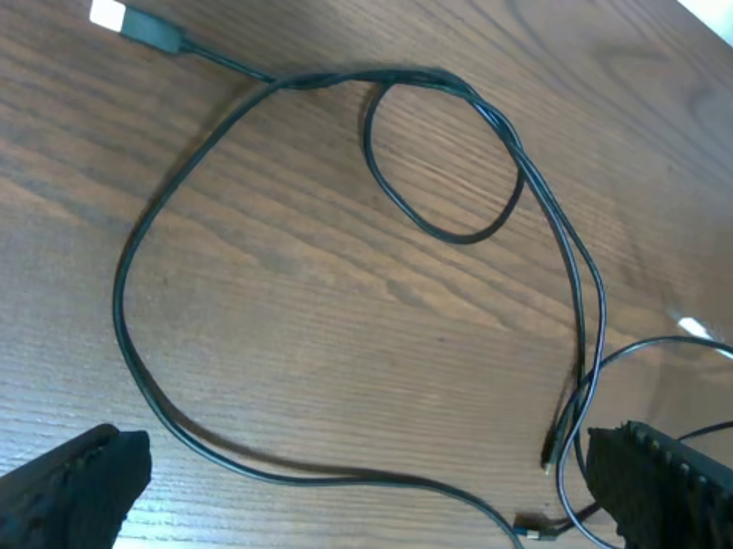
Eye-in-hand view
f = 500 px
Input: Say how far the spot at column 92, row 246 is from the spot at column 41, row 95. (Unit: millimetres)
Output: 71
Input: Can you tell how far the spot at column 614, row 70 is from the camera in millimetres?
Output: 420
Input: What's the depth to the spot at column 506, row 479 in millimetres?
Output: 343
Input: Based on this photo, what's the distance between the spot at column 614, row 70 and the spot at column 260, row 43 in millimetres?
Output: 312
